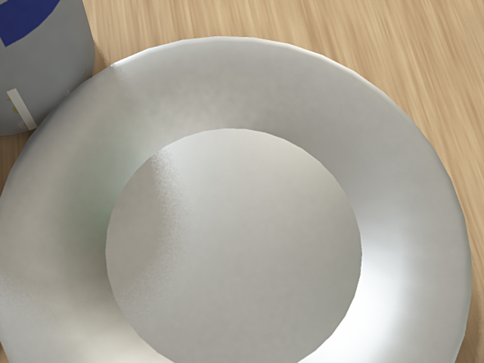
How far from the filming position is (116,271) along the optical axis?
214 millimetres

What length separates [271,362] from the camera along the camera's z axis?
205 mm

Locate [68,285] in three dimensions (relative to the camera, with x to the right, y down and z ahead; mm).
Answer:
(-66, 39, 204)

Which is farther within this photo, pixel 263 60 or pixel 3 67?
pixel 263 60

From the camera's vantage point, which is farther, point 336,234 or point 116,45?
point 116,45

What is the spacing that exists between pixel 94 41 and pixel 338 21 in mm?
122

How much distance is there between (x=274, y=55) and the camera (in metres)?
0.244

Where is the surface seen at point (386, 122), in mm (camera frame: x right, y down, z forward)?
(63, -26, 237)

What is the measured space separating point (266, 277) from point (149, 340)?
5.2cm

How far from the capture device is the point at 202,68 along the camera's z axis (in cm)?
24.1

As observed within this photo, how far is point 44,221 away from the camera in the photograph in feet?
0.689

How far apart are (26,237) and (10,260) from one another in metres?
0.010

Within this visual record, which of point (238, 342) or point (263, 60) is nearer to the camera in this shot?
point (238, 342)

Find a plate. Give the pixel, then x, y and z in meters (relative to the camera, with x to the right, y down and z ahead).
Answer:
(231,218), at (-0.005, 0.016, 0.226)

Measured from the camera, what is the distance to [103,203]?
0.728ft

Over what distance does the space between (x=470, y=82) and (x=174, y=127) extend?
0.148m

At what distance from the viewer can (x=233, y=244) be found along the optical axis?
222 millimetres

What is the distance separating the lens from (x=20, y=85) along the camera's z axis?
0.669ft
